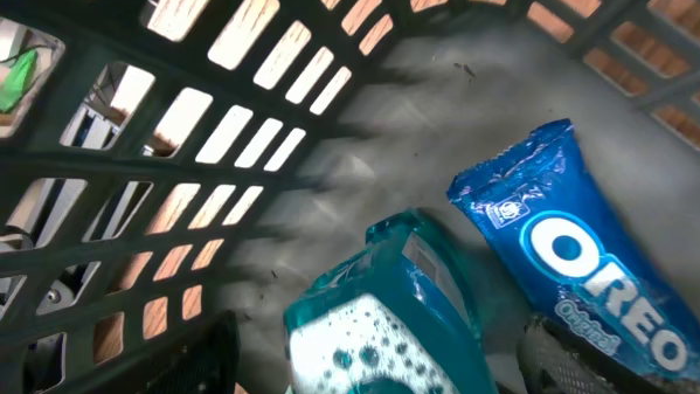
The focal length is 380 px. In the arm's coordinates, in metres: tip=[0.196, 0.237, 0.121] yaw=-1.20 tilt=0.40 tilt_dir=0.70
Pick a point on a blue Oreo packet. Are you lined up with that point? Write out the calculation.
Blue Oreo packet: at (531, 199)
Where the gripper would land: (376, 323)
Offset right in the picture ~ 0.056 m
Offset up in the picture ~ 0.029 m
Picture right, in the arm's axes = (cos(yaw), sin(yaw)) = (cos(-1.20), sin(-1.20)) = (0.362, -0.932)
Picture up, in the arm's axes = (-sin(yaw), cos(yaw)) = (0.932, 0.362)
Move = offset right * picture right + offset up * picture up = 0.056 * (0.362, -0.932) + 0.029 * (0.932, 0.362) = (0.047, -0.042) m
New position = tip + move = (0.196, 0.237) + (0.047, -0.042) = (0.243, 0.195) m
Length of the move = sqrt(0.047**2 + (-0.042)**2) = 0.063 m
Lined up (within 0.02 m)? 0.063 >= 0.02, so no
